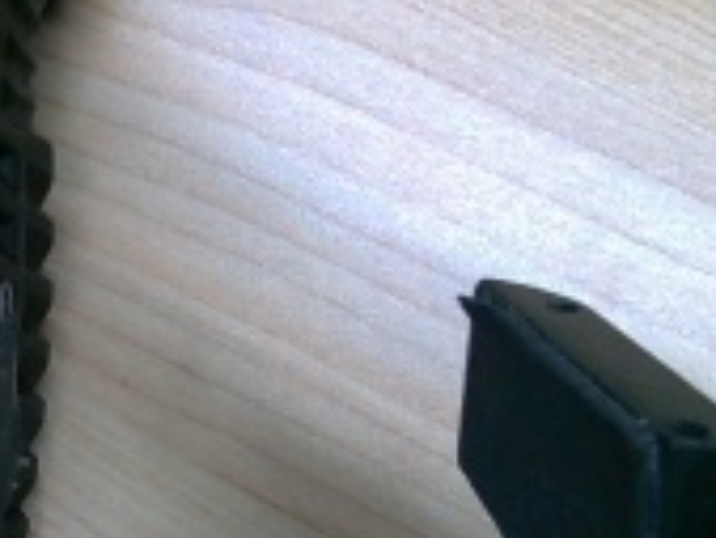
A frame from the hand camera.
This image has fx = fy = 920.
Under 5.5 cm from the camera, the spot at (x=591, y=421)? no
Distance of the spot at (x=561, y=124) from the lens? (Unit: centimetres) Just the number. 16.3
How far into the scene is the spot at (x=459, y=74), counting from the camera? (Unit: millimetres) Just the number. 164
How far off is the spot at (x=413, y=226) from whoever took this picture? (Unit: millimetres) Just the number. 156
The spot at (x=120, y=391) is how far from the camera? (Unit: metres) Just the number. 0.144
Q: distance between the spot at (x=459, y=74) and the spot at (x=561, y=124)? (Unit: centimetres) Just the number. 1.9
